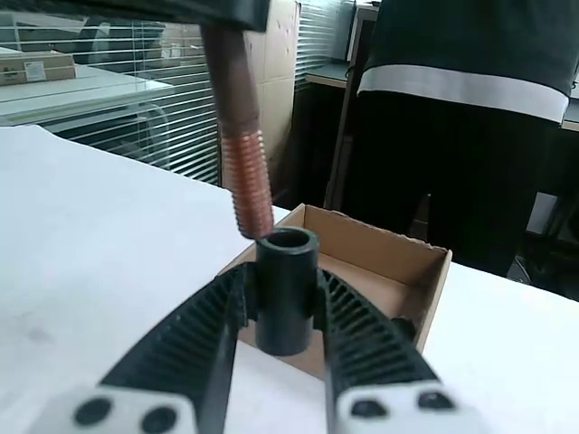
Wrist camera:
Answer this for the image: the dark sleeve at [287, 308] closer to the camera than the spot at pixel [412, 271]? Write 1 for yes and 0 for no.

1

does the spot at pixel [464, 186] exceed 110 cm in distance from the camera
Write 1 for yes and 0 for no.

0

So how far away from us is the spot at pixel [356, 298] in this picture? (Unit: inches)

Looks like 4.5 in.

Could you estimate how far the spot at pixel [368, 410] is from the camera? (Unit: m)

That's 0.074 m.

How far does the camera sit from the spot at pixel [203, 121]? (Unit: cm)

Maybe 116.7 cm.

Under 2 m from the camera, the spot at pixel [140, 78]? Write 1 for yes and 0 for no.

1

